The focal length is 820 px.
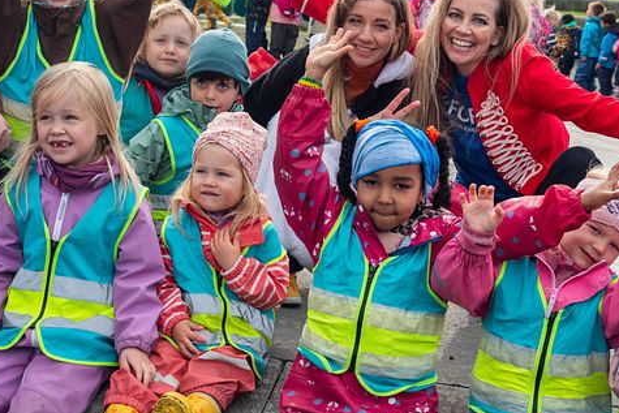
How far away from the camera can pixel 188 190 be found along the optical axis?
123 inches

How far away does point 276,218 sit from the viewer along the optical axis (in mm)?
3944

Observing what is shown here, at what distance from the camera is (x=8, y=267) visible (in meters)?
2.98

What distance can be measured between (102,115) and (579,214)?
1698mm

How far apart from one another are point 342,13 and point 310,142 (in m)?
0.86

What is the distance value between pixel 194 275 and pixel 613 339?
4.80 feet

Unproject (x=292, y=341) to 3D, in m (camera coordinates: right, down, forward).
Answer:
(-0.07, 0.57, 3.46)

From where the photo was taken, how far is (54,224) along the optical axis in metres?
2.91

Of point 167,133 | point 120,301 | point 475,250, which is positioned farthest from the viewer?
point 167,133

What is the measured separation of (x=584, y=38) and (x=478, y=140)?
13.1 metres

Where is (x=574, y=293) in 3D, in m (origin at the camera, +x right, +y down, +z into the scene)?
(0.86, 0.28, 2.64)

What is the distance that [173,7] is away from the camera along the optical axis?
427 cm

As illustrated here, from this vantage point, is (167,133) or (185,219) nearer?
(185,219)

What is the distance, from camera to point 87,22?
12.0ft

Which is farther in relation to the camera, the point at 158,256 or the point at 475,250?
the point at 158,256

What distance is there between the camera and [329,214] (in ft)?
9.38

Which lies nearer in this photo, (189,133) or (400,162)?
(400,162)

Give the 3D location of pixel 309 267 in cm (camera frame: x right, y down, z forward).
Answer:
(0, 29, 397)

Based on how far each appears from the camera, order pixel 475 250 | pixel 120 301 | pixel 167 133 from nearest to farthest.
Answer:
pixel 475 250 → pixel 120 301 → pixel 167 133

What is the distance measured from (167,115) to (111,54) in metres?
0.37

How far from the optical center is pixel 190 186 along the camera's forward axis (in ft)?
10.2

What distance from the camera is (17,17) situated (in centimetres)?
358

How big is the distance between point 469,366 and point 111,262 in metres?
1.48
